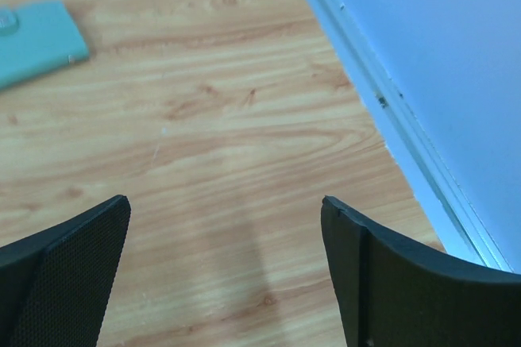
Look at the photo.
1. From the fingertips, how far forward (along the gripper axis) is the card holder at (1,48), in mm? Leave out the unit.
170
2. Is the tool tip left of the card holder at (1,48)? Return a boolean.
false
